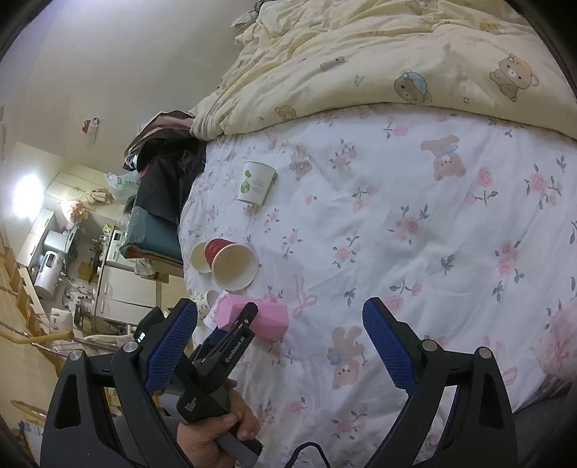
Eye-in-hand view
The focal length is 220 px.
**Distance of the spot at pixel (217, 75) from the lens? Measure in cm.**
Maybe 115.6 cm.

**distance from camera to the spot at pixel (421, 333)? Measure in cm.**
Looks like 17.6 cm.

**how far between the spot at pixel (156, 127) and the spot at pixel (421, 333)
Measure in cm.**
About 148.8 cm, straight-line.

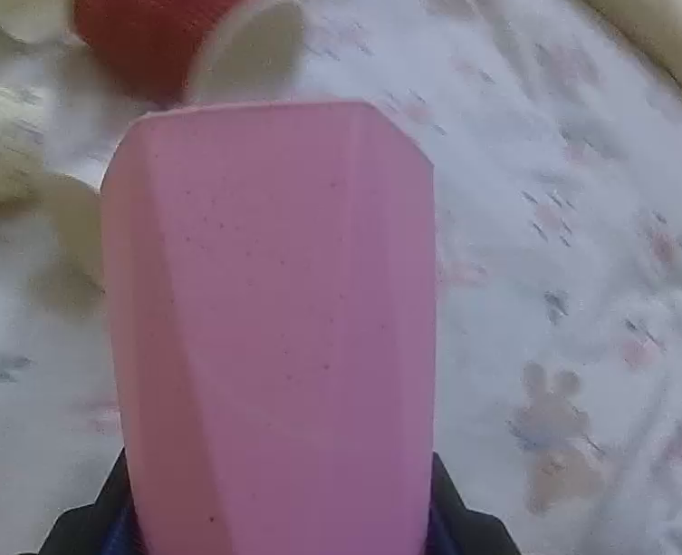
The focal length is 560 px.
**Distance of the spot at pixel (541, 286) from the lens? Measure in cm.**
Maybe 30.6 cm.

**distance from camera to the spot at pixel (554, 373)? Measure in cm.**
Looks like 28.5 cm.

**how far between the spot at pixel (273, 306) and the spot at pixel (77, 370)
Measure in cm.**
About 17.9 cm, straight-line.

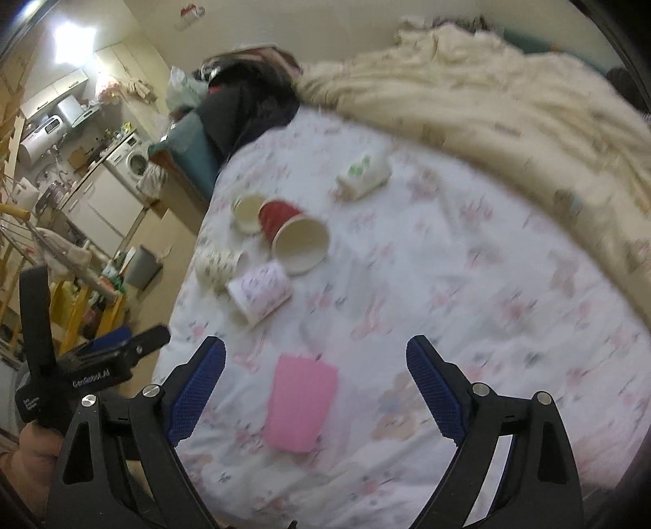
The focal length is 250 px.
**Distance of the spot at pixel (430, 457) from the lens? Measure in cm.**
Maybe 17.2 cm.

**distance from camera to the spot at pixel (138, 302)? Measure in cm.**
Looks like 134.7 cm.

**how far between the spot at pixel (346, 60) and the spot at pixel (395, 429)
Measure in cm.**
About 160.4 cm, straight-line.

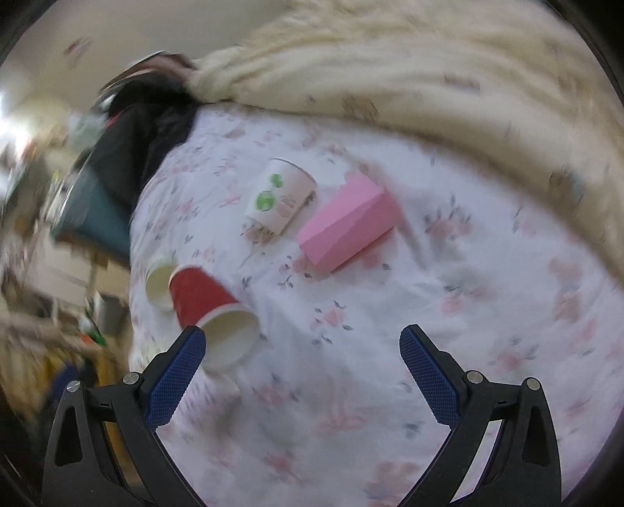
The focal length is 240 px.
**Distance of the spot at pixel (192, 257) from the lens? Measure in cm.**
Maybe 36.0 cm.

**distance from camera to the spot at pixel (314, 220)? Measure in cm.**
Looks like 23.9 cm.

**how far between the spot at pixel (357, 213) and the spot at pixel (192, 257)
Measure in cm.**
About 27.3 cm, straight-line.

